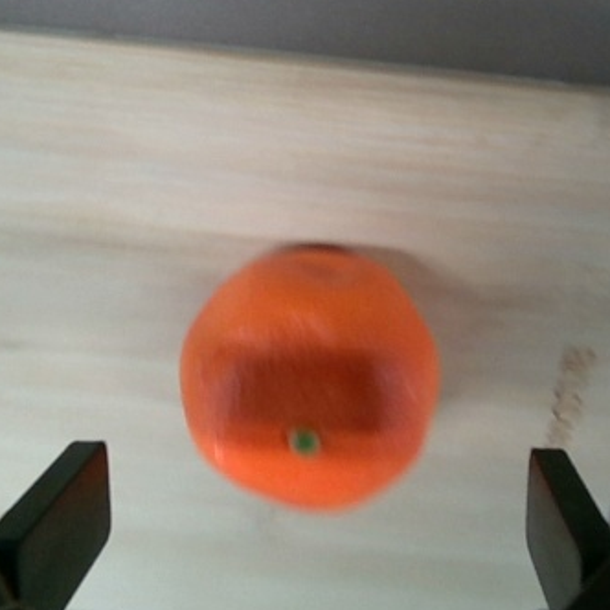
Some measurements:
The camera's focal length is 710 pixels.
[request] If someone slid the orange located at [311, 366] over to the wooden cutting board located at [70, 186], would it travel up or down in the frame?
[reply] up
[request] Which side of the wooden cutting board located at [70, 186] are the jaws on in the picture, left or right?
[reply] right
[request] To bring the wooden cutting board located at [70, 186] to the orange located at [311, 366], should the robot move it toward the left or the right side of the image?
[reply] right
